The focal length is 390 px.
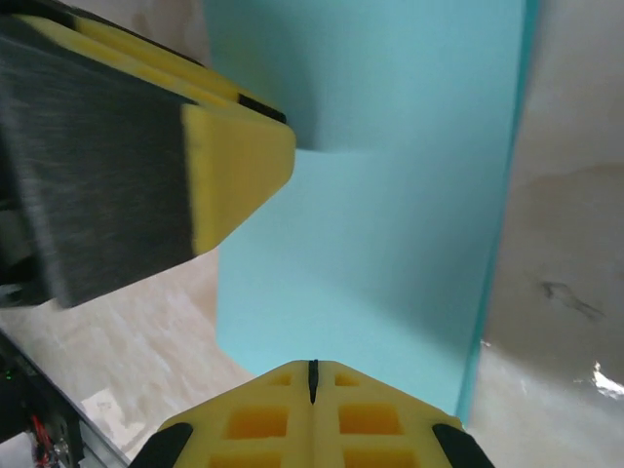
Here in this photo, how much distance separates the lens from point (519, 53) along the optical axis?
0.273ft

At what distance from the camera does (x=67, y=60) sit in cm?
6.3

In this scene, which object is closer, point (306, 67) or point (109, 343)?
point (306, 67)

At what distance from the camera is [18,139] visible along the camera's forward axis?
6.6 centimetres

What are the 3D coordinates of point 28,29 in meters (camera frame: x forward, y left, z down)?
(0.067, 0.050, -0.037)

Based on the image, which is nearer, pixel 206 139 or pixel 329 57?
pixel 206 139

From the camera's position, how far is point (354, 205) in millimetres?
116

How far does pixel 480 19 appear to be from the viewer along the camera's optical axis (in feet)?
0.282

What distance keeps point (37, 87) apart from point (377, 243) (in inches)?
3.44

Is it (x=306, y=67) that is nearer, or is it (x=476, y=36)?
(x=476, y=36)

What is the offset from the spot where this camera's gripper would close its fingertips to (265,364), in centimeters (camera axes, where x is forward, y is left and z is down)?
(6.5, 2.0, 1.7)

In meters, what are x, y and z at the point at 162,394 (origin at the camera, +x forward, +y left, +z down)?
(0.221, 0.087, 0.091)

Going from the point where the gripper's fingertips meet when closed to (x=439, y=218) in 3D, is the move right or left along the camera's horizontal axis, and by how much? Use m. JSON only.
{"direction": "right", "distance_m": 0.033}

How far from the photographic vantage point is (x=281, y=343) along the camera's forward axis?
150 mm

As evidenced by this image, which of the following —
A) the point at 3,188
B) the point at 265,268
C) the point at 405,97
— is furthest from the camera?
the point at 265,268

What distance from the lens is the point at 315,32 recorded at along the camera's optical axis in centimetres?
11.1

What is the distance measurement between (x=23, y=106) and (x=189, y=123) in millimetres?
27

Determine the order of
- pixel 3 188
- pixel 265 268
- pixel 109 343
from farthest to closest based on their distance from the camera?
pixel 109 343, pixel 265 268, pixel 3 188

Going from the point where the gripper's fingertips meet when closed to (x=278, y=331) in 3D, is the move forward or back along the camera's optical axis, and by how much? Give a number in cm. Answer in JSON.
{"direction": "forward", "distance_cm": 5.6}

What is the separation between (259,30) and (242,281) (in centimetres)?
9.1

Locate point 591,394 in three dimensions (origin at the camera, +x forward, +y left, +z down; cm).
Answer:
(9.0, -6.6, 3.7)

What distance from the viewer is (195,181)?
0.082 m

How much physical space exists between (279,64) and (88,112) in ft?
0.226

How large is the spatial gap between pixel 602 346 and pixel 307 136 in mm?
95

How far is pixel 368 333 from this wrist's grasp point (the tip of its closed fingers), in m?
0.036

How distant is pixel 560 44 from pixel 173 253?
95 mm

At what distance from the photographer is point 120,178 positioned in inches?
2.97
